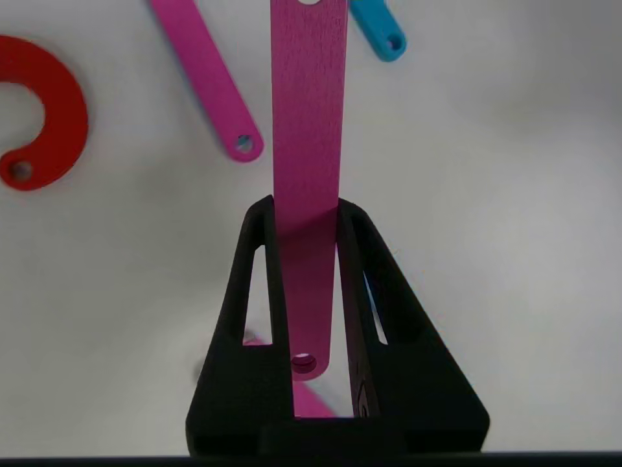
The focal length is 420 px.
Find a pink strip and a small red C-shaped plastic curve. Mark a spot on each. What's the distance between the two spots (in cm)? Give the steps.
Pink strip: pixel (229, 109), depth ≈ 21.3 cm
Small red C-shaped plastic curve: pixel (2, 59), depth ≈ 18.2 cm
Difference in the image plane ≈ 9.8 cm
Depth difference = 21.3 - 18.2 = 3.1 cm
Total distance = √(difference in the image plane² + depth difference²) = √(9.8² + 3.1²) = 10.3 cm
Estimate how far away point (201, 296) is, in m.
0.215
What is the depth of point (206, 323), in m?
0.216
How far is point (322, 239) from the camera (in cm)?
12.1
